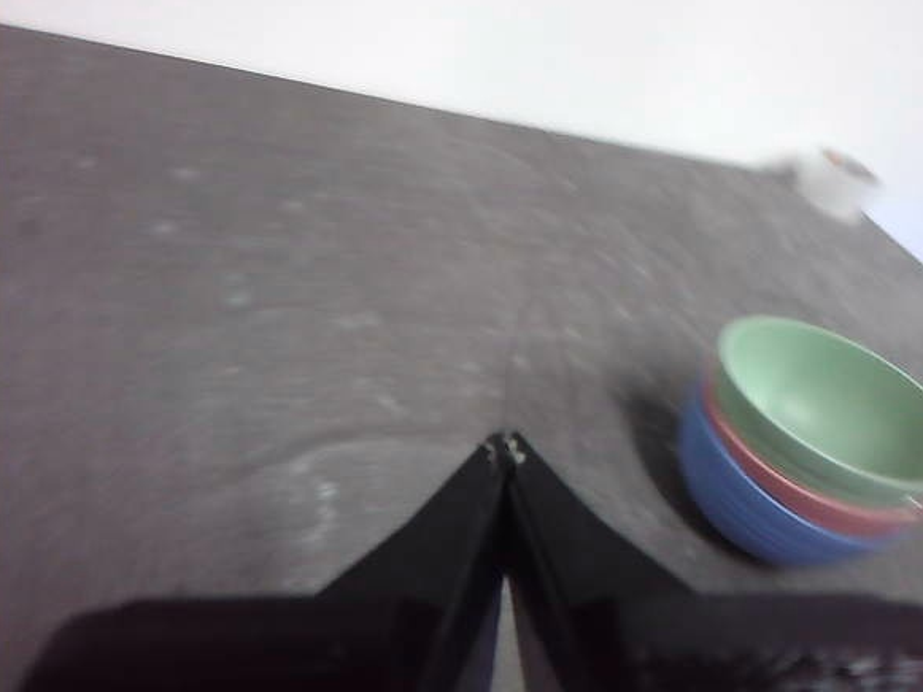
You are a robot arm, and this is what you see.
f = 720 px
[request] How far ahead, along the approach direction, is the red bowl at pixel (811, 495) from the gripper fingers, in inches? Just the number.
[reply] 8.5
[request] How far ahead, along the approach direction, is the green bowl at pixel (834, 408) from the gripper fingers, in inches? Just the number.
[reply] 13.2
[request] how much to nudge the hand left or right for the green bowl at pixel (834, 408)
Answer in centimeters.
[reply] right by 23.0
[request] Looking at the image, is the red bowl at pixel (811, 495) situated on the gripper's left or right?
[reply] right
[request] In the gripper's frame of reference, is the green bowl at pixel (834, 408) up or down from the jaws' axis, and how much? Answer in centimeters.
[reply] down by 16.8
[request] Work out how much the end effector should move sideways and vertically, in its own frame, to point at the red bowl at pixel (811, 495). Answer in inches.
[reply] right by 6.5, down by 6.2
